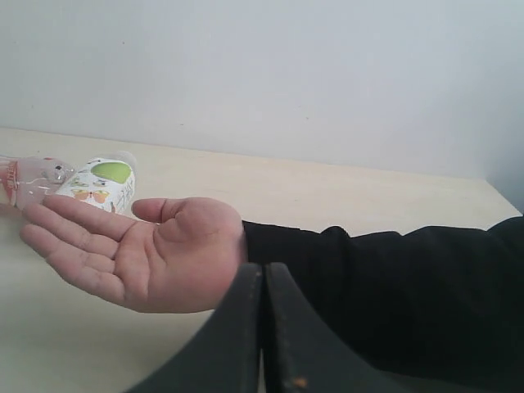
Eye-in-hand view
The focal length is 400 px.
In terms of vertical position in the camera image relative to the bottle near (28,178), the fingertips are further down.
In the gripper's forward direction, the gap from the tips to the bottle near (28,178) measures 335 mm.
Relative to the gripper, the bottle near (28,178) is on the left.
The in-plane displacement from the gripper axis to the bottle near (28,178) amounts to 261 mm to the left and 84 mm down.
